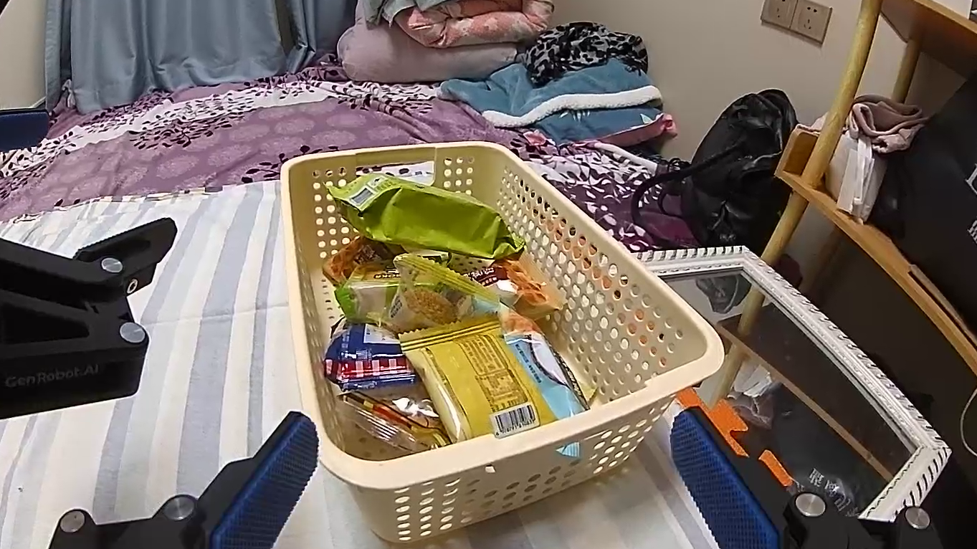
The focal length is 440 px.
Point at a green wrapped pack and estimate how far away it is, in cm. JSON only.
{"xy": [432, 223], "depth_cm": 29.9}
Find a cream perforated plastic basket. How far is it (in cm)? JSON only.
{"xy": [497, 496], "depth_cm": 19.7}
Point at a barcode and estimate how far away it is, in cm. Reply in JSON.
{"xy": [514, 420], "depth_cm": 18.7}
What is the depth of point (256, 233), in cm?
42.0
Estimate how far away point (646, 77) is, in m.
1.056
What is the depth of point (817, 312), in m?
0.430
